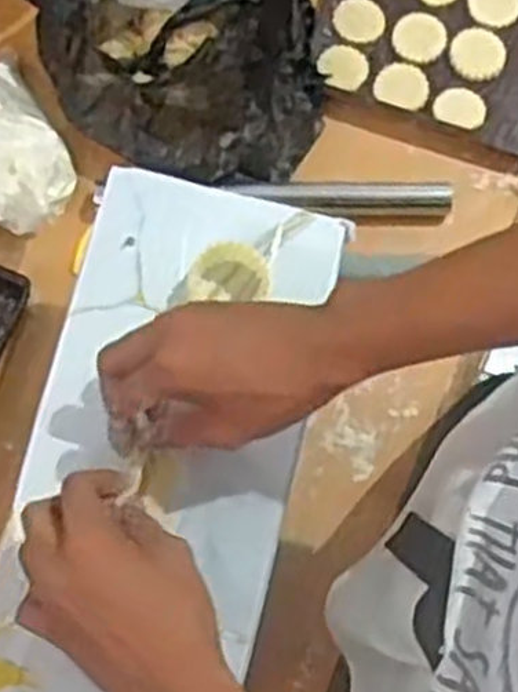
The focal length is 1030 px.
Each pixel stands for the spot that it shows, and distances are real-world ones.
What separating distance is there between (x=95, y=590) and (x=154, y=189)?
0.273 m

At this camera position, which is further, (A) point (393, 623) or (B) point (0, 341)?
(B) point (0, 341)

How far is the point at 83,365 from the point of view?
638mm

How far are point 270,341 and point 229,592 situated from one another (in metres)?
0.159

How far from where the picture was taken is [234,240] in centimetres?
65.4

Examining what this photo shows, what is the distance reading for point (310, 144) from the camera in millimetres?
817

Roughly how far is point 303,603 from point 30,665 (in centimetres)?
22.7

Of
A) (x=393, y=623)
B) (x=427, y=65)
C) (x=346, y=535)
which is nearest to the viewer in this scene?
(x=393, y=623)

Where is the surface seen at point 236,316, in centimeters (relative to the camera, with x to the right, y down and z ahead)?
(-1.3, -1.6, 56.2)

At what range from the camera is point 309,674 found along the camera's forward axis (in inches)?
28.41

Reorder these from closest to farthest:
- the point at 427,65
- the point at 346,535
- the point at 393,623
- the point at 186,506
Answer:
the point at 393,623 < the point at 186,506 < the point at 346,535 < the point at 427,65

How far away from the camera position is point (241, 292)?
65.3cm

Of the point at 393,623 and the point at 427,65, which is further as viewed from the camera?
the point at 427,65

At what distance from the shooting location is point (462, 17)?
864mm

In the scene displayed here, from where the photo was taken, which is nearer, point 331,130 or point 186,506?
point 186,506

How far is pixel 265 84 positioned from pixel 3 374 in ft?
0.966

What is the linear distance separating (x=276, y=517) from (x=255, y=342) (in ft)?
0.402

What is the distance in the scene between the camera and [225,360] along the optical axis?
0.538 metres

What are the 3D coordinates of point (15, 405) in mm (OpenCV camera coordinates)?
(-184, 45, 770)

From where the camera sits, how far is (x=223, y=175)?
802 millimetres

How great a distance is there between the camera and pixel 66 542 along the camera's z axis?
1.689 feet

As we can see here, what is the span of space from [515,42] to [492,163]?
10.9 cm

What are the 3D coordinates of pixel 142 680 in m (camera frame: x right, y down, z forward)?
(-0.055, 0.157, 0.471)
